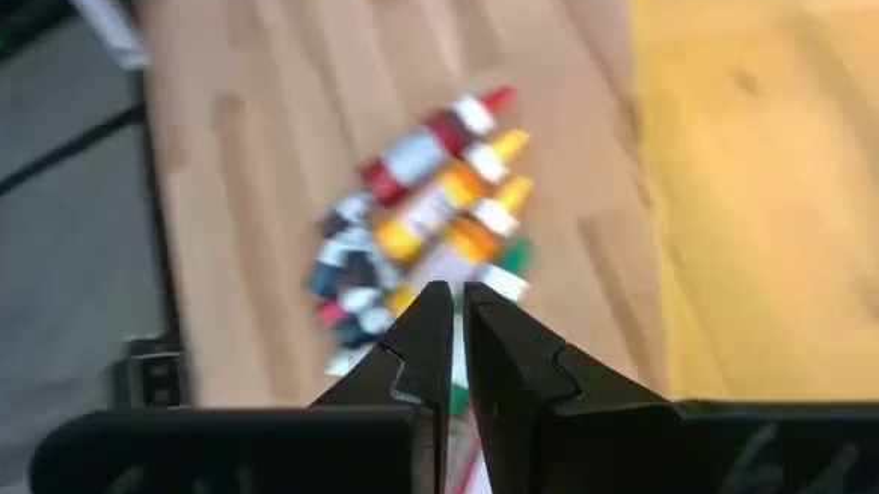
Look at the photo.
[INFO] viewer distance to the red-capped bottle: 32.7 centimetres
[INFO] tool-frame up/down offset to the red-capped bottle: 0.3 centimetres up
